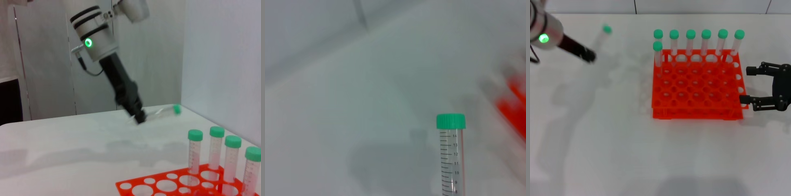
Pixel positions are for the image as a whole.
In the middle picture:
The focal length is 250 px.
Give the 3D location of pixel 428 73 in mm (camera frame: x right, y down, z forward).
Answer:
(52, -36, 357)

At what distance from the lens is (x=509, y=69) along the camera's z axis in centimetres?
34.9

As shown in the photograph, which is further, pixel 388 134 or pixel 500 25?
pixel 500 25

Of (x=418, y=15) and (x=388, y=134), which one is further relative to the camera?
(x=418, y=15)

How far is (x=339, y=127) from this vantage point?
13.07 inches

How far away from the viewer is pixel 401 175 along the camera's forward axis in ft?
0.981

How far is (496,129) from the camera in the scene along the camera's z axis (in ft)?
1.029

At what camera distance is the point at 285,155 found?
0.320 meters

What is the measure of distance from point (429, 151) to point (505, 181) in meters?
0.091

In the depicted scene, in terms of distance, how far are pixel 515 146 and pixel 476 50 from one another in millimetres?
145

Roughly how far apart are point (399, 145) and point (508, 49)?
8.33 inches

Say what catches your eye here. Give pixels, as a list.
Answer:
- tube (451,157)

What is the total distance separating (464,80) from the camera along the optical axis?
348 mm

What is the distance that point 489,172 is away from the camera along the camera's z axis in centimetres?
29.1

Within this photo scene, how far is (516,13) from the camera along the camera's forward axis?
390 mm

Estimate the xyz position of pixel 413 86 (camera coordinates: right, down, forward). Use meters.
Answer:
(0.030, -0.018, 0.351)

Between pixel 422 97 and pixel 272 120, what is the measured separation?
209mm
